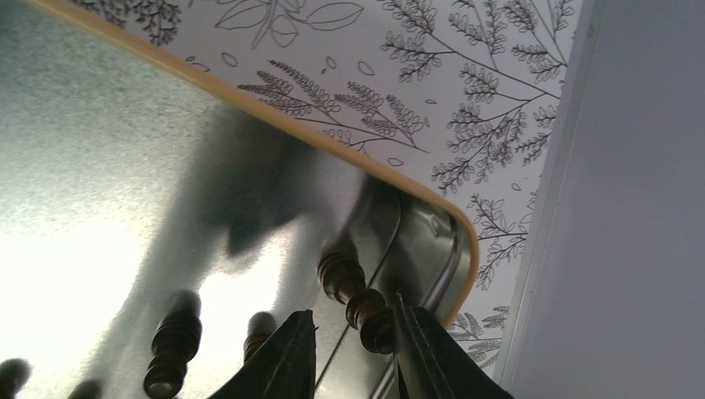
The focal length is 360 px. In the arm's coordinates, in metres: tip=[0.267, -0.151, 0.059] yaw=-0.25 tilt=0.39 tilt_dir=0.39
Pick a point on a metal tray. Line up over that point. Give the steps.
Metal tray: at (167, 197)
Where the gripper would land: (335, 283)
Gap right in the picture ≈ -0.052 m
Gap up in the picture ≈ 0.031 m
Picture right, in the arm's axes = (cos(yaw), sin(yaw)) = (cos(-0.25), sin(-0.25)) = (0.969, -0.247)
Picture up, in the arm's axes = (-sin(yaw), cos(yaw)) = (0.247, 0.969)
Move = gap right · picture right + gap up · picture up = -0.052 · (0.969, -0.247) + 0.031 · (0.247, 0.969) = (-0.043, 0.043) m
New position = tip + move = (0.267, -0.151) + (-0.043, 0.043) = (0.224, -0.108) m
Distance to move = √((-0.043)² + 0.043²) = 0.061 m
Lined up before moving (within 0.02 m)? 0.061 ≥ 0.02, so no
